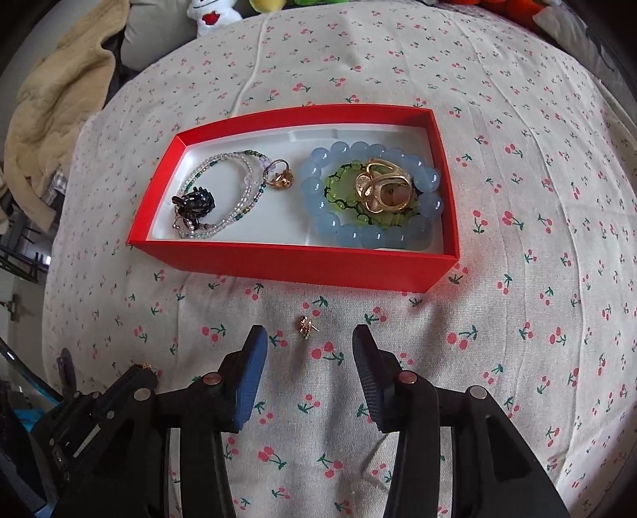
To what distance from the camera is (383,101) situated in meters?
0.168

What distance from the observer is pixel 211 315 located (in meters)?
0.153

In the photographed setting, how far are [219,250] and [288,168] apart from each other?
0.193 feet

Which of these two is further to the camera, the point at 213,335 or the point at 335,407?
the point at 213,335

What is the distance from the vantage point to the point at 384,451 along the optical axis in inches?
4.05

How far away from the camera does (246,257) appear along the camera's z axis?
11.4 centimetres

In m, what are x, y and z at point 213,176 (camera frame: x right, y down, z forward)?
(-0.066, -0.062, 0.147)

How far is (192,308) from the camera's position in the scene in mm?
157

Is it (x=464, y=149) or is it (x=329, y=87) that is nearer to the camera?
(x=464, y=149)

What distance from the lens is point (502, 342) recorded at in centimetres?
10.4

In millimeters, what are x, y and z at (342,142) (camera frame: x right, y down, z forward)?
(17, -71, 124)

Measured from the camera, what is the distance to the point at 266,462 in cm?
11.3

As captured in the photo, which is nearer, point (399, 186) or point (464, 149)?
point (399, 186)

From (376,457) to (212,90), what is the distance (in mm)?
406

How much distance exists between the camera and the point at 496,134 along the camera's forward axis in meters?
0.141

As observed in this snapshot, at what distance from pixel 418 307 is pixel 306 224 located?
77mm

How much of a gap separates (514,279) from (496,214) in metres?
0.046

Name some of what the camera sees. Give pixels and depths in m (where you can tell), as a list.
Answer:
- clear bead strand (235, 175)
- green bracelet (339, 187)
- dark clip (195, 201): 0.128 m
- beige blanket (55, 107)
- red box (278, 264): 0.119 m
- blue bead bracelet (382, 235)
